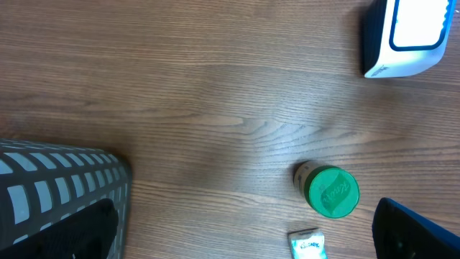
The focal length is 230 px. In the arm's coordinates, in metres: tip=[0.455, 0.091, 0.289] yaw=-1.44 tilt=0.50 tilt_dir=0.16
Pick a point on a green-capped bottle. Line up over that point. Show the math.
Green-capped bottle: at (326, 184)
Going straight down, the gripper lands at: (232, 158)
Gap right in the picture ≈ 0.122 m
Gap up in the picture ≈ -0.026 m
Picture right, in the arm's axes = (cos(yaw), sin(yaw)) = (cos(-1.44), sin(-1.44)) = (0.130, -0.991)
Picture up, in the arm's axes = (-sin(yaw), cos(yaw)) = (0.991, 0.130)
Move = gap right * picture right + gap up * picture up = 0.122 * (0.130, -0.991) + (-0.026) * (0.991, 0.130) = (-0.010, -0.124) m
Goal = tip + move = (0.455, 0.091) + (-0.010, -0.124) = (0.445, -0.033) m
Distance to move = sqrt((-0.010)^2 + (-0.124)^2) = 0.124 m
Already lined up (within 0.02 m)? 0.124 >= 0.02, so no
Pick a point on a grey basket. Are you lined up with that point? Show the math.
Grey basket: at (58, 177)
Going straight down, the gripper lands at: (232, 158)
Gap right in the picture ≈ -0.150 m
Gap up in the picture ≈ -0.004 m
Picture right, in the arm's axes = (cos(yaw), sin(yaw)) = (cos(-1.44), sin(-1.44)) = (0.130, -0.991)
Picture up, in the arm's axes = (-sin(yaw), cos(yaw)) = (0.991, 0.130)
Move = gap right * picture right + gap up * picture up = -0.150 * (0.130, -0.991) + (-0.004) * (0.991, 0.130) = (-0.023, 0.148) m
Goal = tip + move = (0.455, 0.091) + (-0.023, 0.148) = (0.432, 0.239) m
Distance to move = sqrt((-0.023)^2 + 0.148^2) = 0.150 m
Lined up (within 0.02 m)? 0.150 >= 0.02, so no
